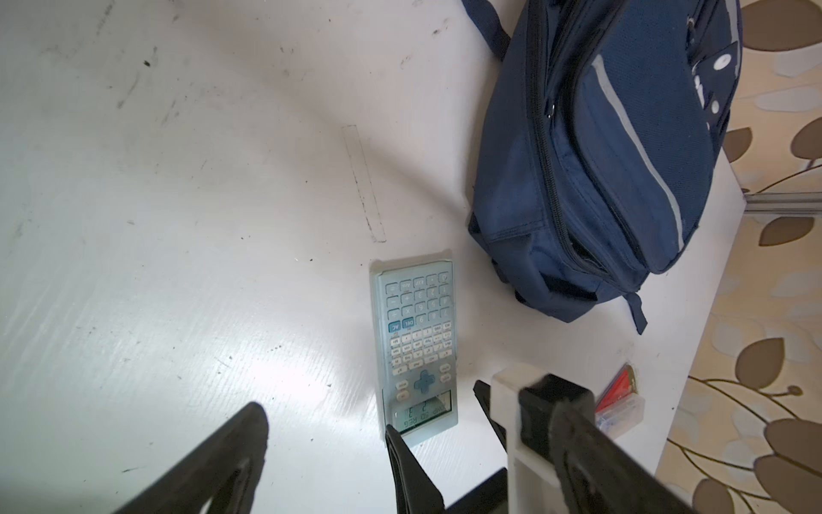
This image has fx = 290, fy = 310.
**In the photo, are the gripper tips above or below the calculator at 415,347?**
Below.

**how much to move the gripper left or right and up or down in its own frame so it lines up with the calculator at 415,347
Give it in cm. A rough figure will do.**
1 cm right, 10 cm down.

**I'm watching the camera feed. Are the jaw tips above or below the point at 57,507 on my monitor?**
Above.

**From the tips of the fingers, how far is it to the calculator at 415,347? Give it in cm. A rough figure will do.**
18 cm.

